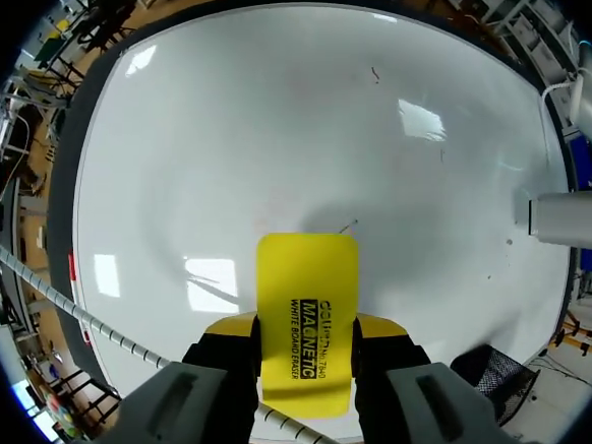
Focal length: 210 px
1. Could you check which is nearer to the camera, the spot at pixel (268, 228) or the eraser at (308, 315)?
The eraser at (308, 315).
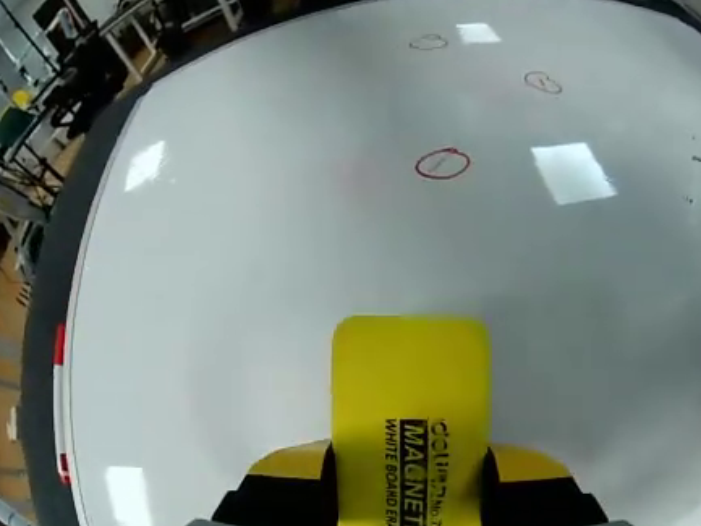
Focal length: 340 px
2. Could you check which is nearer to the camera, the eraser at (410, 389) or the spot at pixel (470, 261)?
The eraser at (410, 389).
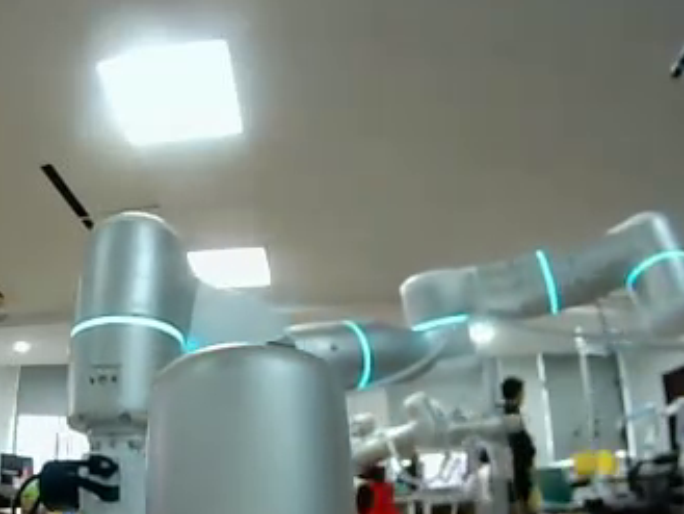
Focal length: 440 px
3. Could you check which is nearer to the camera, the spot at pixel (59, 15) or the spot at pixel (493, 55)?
The spot at pixel (59, 15).
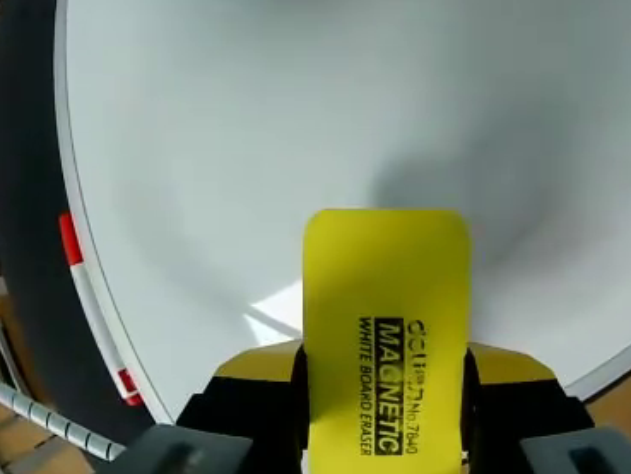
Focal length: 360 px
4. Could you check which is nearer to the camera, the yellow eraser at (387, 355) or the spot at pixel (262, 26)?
The yellow eraser at (387, 355).
